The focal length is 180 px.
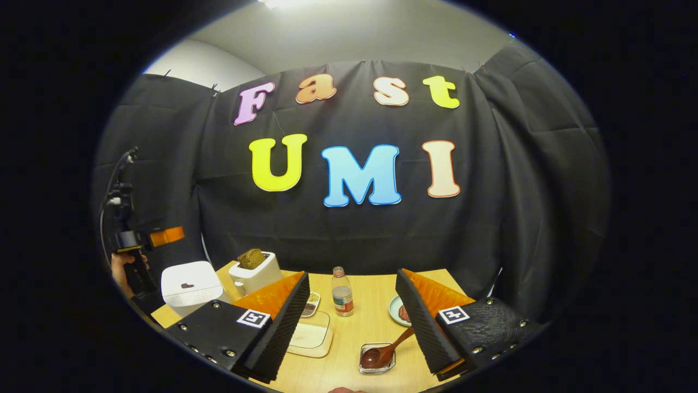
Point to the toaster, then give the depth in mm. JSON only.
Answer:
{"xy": [254, 274], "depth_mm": 477}

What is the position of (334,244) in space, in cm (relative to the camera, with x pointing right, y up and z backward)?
(-7.8, -24.5, -82.2)

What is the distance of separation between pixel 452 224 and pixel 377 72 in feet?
3.54

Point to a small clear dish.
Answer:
(365, 370)

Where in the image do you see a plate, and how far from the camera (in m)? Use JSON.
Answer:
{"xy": [399, 310], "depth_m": 0.452}

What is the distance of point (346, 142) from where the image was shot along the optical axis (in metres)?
0.80

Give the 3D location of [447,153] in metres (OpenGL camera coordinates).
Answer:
(0.489, 0.264, -0.749)

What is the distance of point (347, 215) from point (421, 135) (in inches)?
22.76

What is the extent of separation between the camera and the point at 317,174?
0.81 meters

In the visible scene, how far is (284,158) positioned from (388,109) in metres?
0.60

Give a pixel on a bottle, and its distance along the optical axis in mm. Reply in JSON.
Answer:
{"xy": [342, 292], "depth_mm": 442}

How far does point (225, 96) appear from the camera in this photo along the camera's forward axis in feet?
2.35

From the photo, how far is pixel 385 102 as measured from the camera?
0.78 meters

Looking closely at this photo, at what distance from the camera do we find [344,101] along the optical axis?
31.10 inches

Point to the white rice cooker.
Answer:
(189, 285)

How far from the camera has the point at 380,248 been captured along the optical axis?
2.630 ft

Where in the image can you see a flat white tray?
(311, 334)

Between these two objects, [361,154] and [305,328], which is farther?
[361,154]

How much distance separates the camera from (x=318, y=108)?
0.80 m

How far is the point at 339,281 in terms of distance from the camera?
0.45 metres

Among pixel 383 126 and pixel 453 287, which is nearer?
pixel 453 287

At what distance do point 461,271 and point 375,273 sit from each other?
473mm
